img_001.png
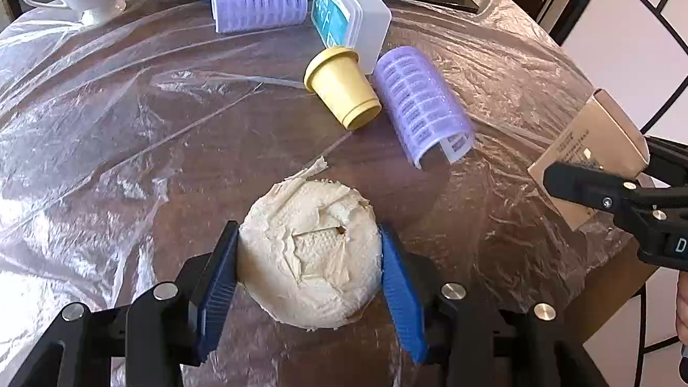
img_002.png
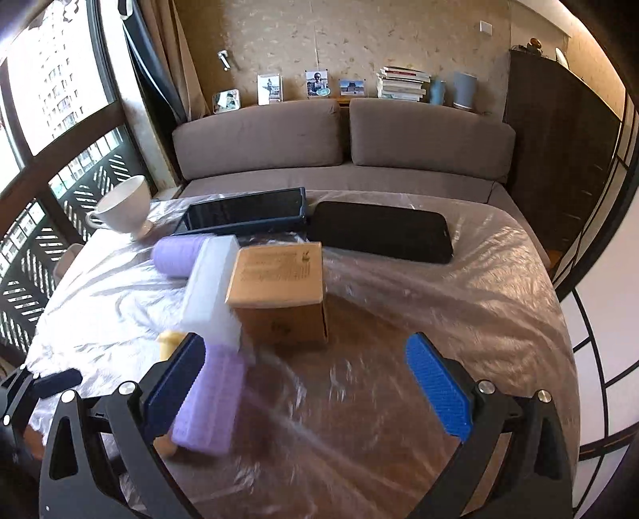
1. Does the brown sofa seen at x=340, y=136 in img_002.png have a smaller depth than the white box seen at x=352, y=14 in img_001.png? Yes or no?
No
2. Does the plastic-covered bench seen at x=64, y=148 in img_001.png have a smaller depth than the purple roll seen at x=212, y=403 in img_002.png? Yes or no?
No
